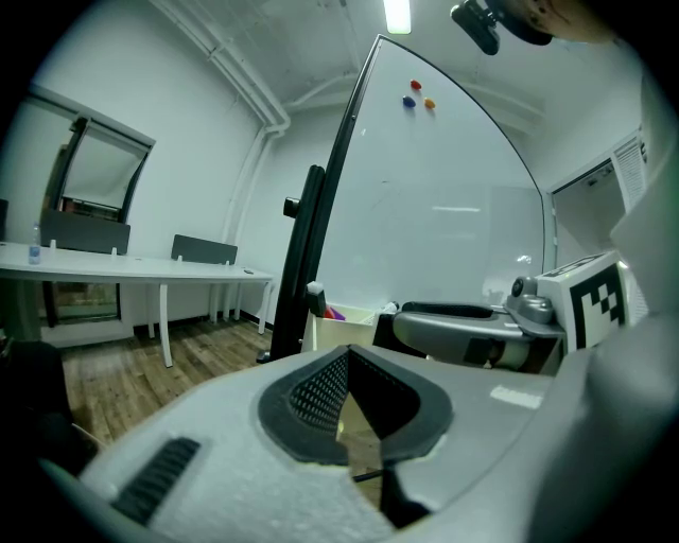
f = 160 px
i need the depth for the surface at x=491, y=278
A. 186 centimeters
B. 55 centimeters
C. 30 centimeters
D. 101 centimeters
C. 30 centimeters
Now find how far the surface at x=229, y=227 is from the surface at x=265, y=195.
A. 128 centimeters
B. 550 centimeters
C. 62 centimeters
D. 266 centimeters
C. 62 centimeters
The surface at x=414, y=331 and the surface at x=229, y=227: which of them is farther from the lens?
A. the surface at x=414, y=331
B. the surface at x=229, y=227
B. the surface at x=229, y=227
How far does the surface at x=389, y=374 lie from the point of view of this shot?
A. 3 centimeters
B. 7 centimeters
B. 7 centimeters
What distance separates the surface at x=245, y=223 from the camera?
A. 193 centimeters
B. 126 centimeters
A. 193 centimeters
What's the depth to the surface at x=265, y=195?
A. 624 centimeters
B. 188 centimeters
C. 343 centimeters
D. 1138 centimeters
B. 188 centimeters
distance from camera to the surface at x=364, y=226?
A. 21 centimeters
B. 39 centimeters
A. 21 centimeters
